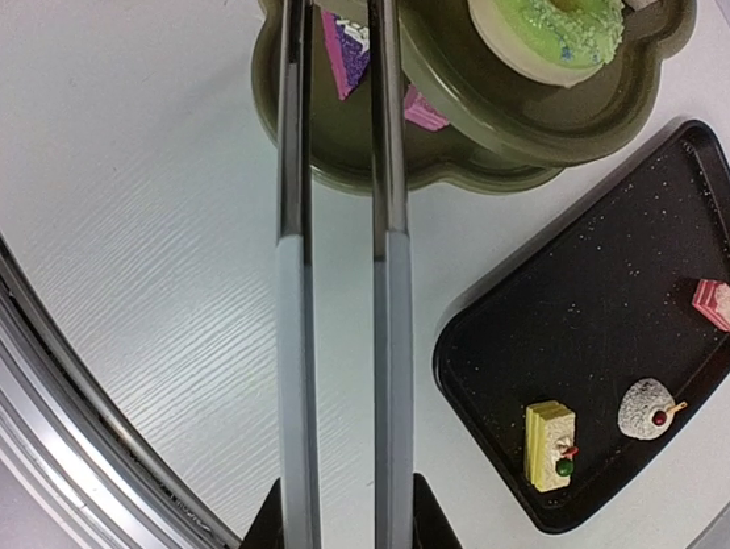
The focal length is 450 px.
[request] pixel (x=716, y=196) or pixel (x=484, y=303) nearer to camera
Tell me briefly.
[reply] Of pixel (x=716, y=196) and pixel (x=484, y=303), the camera is closer to pixel (x=484, y=303).
[request] Distance from pixel (x=58, y=296) to pixel (x=484, y=303)? Tell me briefly.
[reply] The 3D distance between pixel (x=484, y=303) and pixel (x=58, y=296) comes to 30.0 centimetres.
[request] For this image, determine the depth of pixel (x=58, y=296). Tell me briefly.
[reply] Seen from the camera, pixel (x=58, y=296) lies at a depth of 27.1 centimetres.
[request] dist pixel (x=716, y=196) to pixel (x=546, y=404)? Tell me briefly.
[reply] The 3D distance between pixel (x=716, y=196) and pixel (x=546, y=404) comes to 26.7 centimetres.
[request] Give me the depth of pixel (x=546, y=404). Tell me briefly.
[reply] The camera is separated from pixel (x=546, y=404) by 33.0 centimetres.
[request] Does the gap between the lens and pixel (x=29, y=324) exceed 20 centimetres?
[reply] Yep.
[request] What's the range from the camera to pixel (x=121, y=389)? Tell me briefly.
[reply] From where the picture was taken, pixel (x=121, y=389) is about 28.5 centimetres away.
